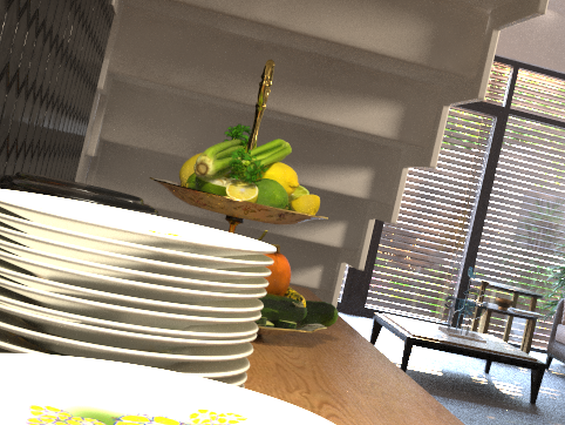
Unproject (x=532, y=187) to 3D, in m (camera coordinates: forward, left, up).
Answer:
(10.74, -2.63, 0.26)

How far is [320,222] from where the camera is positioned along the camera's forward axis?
3328 mm

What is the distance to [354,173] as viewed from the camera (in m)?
3.03

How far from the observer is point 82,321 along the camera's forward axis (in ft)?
2.21

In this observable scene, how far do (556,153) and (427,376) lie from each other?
4143 millimetres

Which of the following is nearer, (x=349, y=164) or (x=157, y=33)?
(x=157, y=33)

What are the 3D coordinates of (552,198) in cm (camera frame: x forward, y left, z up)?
(1078, -286, 14)

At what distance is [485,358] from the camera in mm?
7234

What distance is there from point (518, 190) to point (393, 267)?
1558mm

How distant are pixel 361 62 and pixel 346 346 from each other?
1.13 m

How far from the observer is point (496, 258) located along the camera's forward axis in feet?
35.2

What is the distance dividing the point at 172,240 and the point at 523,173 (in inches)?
409

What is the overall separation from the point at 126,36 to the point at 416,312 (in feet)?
27.3

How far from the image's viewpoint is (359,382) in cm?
139

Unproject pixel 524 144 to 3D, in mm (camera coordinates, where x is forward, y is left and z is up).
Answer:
(10703, -2539, 706)

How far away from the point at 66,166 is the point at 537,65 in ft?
29.6

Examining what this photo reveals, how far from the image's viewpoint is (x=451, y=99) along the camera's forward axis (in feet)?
8.62

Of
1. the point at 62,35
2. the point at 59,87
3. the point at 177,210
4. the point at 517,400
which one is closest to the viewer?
the point at 62,35

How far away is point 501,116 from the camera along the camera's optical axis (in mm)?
10575

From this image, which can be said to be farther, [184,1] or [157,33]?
[157,33]

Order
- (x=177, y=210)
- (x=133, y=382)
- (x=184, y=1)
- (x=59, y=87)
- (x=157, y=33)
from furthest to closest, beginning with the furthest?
(x=177, y=210) → (x=157, y=33) → (x=184, y=1) → (x=59, y=87) → (x=133, y=382)

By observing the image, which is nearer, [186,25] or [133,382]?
[133,382]

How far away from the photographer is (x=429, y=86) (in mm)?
2747
